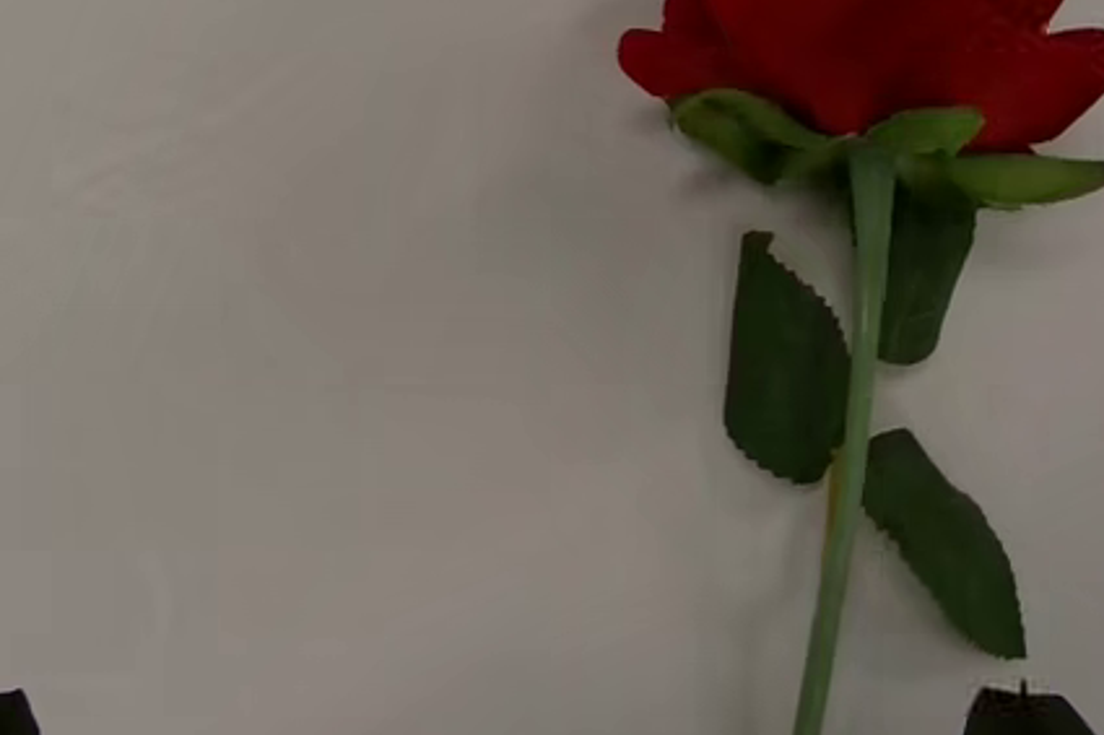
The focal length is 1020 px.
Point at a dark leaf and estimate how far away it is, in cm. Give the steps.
Pixel: (788, 364)
Edges: (778, 474), (797, 278)
Size in pixels = √((797 - 778)² + (474 - 278)²) = 197 px
Real size ≈ 4.1 cm
Depth = focal length · real size / size in pixels = 1020 · 4.1 / 197 = 21.2 cm
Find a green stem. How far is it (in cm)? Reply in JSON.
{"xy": [871, 175], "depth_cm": 19.4}
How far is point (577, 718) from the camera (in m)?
0.205
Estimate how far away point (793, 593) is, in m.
0.214
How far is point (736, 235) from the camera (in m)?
0.223
